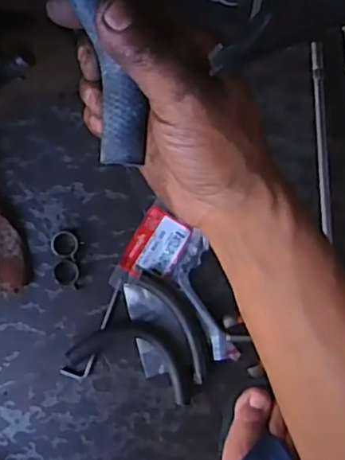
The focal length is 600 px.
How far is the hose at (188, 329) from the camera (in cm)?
59.0
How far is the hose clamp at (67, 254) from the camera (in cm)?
59.1
